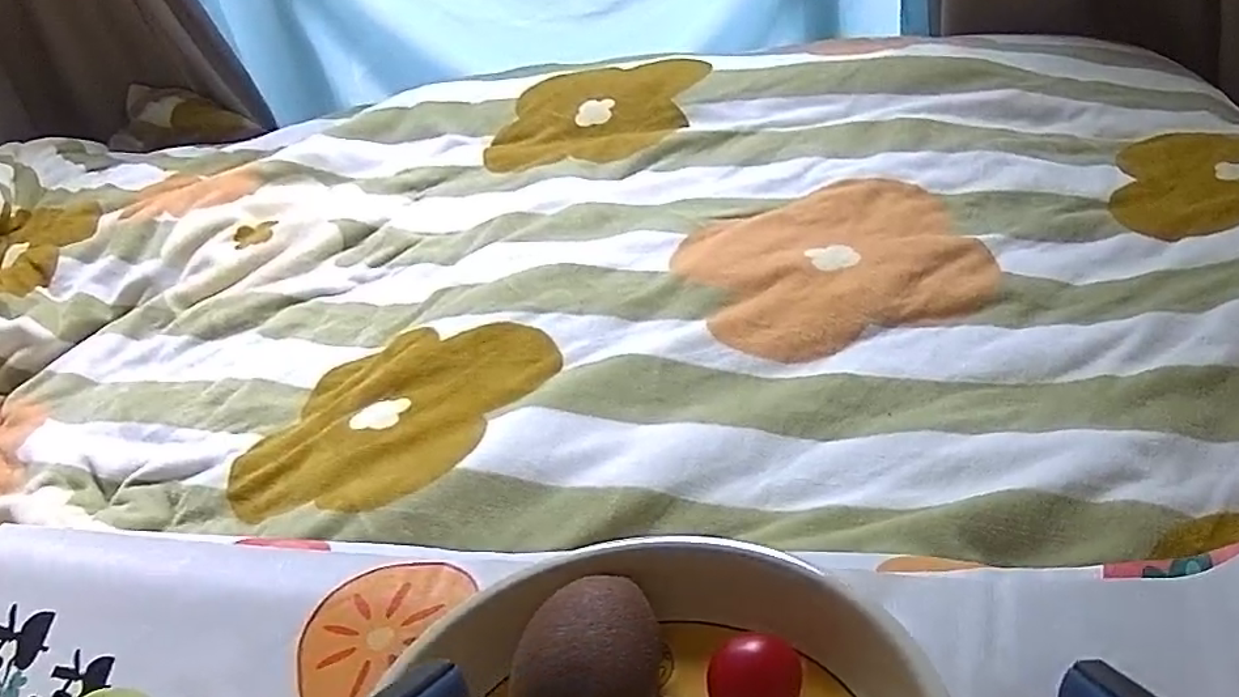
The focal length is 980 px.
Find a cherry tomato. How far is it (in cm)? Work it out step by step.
Pixel: (754, 674)
Edge pixels: (707, 683), (802, 683)
Span in the image = 802 - 707 = 95 px
Actual span: about 3.1 cm
Distance = focal length * actual span / span in the image = 980 * 3.1 / 95 = 32.0 cm
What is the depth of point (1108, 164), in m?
0.919
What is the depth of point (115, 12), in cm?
138.1
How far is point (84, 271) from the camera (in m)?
1.042
